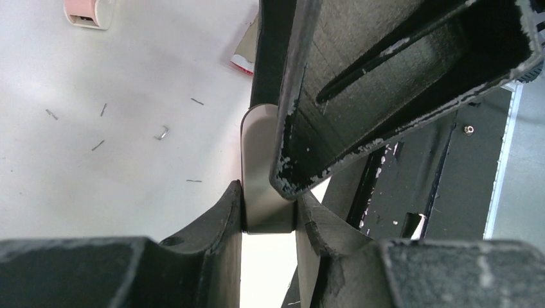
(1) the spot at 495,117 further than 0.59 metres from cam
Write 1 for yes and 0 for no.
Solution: 0
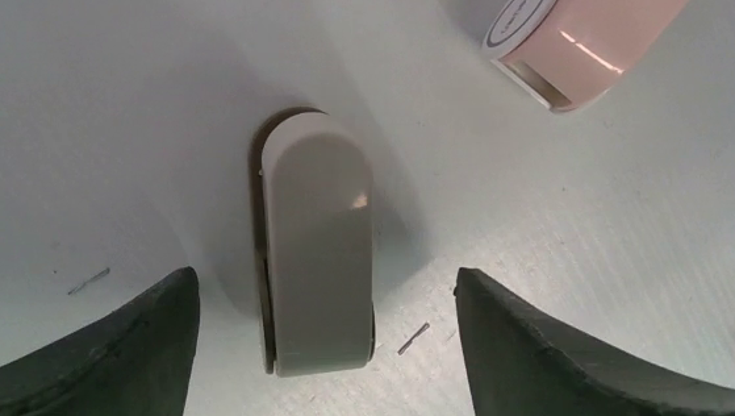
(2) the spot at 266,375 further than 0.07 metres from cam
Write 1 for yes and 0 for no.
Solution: 1
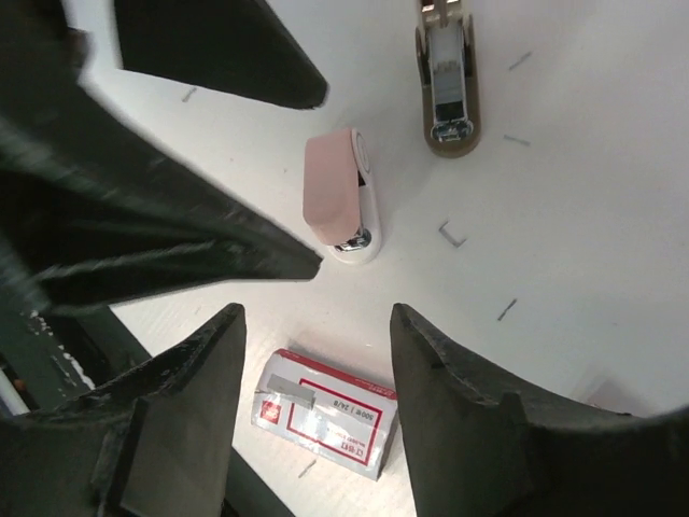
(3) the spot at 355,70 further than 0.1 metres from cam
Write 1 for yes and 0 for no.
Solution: 1
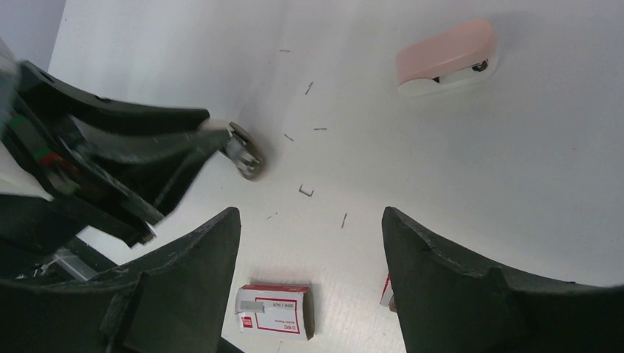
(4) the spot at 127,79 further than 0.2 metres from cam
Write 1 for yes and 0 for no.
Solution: 1
